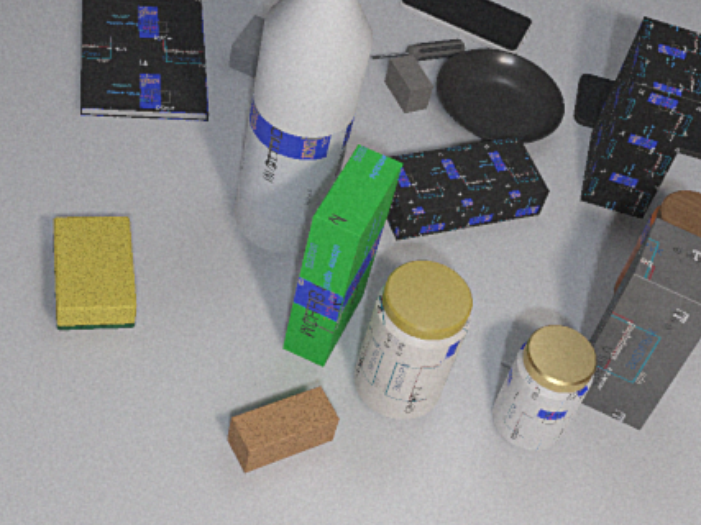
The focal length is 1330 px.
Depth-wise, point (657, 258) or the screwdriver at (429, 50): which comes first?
point (657, 258)
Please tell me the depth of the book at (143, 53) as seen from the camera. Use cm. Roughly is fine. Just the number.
134
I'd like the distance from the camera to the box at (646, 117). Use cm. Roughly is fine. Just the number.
123
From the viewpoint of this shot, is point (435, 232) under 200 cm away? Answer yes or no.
Yes
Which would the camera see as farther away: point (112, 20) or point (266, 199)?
point (112, 20)
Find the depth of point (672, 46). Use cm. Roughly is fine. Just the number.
124
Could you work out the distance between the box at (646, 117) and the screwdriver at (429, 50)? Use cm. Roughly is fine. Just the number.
27
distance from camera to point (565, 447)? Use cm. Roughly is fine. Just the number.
114
